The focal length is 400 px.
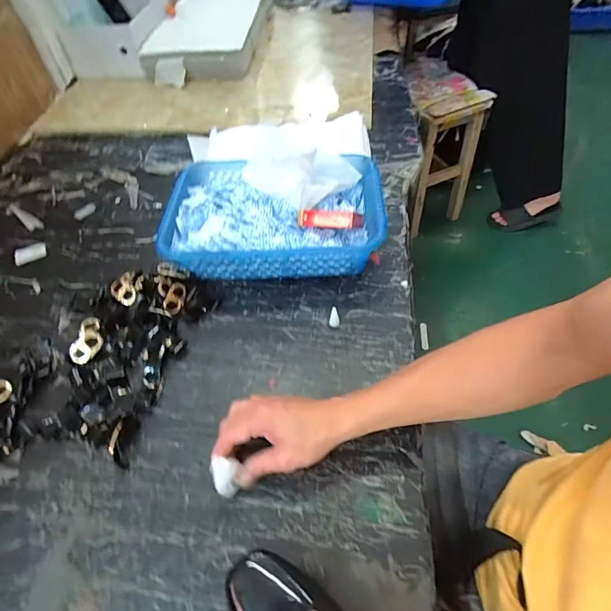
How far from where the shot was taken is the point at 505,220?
1.691 meters

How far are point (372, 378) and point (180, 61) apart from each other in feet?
3.142

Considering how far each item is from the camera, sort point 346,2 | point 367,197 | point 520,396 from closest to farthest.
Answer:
1. point 520,396
2. point 367,197
3. point 346,2

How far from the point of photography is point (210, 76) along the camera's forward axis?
108.5 cm

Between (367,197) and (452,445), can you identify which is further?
(367,197)

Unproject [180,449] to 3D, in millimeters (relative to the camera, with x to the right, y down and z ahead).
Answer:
(-147, 170, 470)

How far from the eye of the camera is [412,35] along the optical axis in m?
1.814

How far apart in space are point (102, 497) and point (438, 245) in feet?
5.006

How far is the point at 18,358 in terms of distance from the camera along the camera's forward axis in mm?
543

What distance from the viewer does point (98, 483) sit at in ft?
1.483

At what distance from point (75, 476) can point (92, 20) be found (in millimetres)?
1179

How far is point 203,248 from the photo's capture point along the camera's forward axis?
56.6cm

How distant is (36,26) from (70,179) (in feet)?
1.608

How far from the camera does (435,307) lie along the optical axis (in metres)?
1.462

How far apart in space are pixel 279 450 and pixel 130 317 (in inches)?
12.64

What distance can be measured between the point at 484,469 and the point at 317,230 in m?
0.408

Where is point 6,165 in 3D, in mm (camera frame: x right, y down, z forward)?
(-660, -309, 884)

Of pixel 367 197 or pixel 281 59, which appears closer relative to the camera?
pixel 367 197

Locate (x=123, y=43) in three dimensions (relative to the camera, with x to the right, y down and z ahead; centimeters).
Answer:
(-47.7, -68.4, 105.1)

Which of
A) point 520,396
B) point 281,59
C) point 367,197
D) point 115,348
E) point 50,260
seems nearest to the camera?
point 520,396

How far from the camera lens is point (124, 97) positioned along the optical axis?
3.416 ft

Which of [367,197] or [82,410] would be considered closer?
[82,410]

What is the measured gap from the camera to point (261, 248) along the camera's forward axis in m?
0.568
